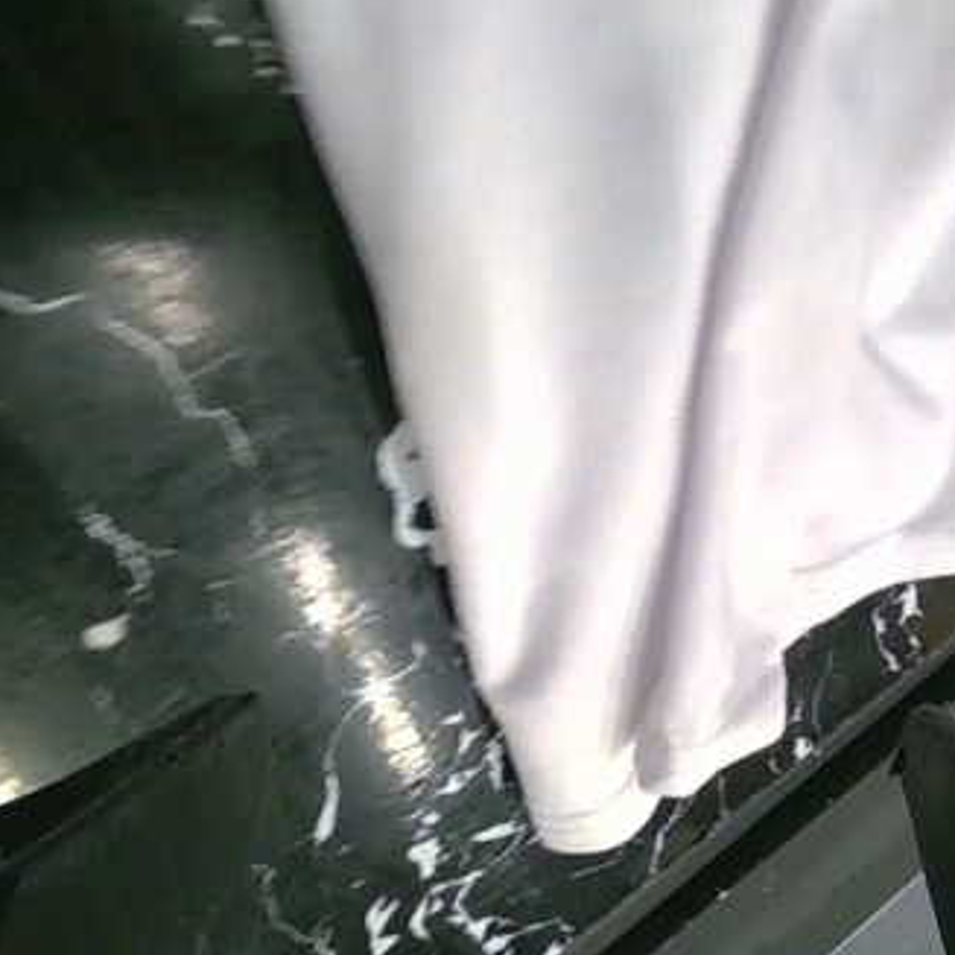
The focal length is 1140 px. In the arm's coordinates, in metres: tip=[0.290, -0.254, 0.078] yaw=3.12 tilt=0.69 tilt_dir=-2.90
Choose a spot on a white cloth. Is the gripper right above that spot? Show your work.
White cloth: pixel (705, 150)
Going straight down, the gripper lands at: (344, 483)
Error right in the picture ≈ 0.063 m
Error up in the picture ≈ 0.046 m
Picture right, in the arm's axes = (cos(yaw), sin(yaw)) = (cos(3.12), sin(3.12)) = (-1.000, 0.022)
Picture up, in the arm's axes = (-sin(yaw), cos(yaw)) = (-0.022, -1.000)
Move = error right × picture right + error up × picture up = 0.063 × (-1.000, 0.022) + 0.046 × (-0.022, -1.000) = (-0.064, -0.045) m
New position = tip + move = (0.290, -0.254) + (-0.064, -0.045) = (0.226, -0.299) m
Distance to move = √((-0.064)² + (-0.045)²) = 0.078 m
Lined up (within 0.02 m)? 0.078 ≥ 0.02, so no
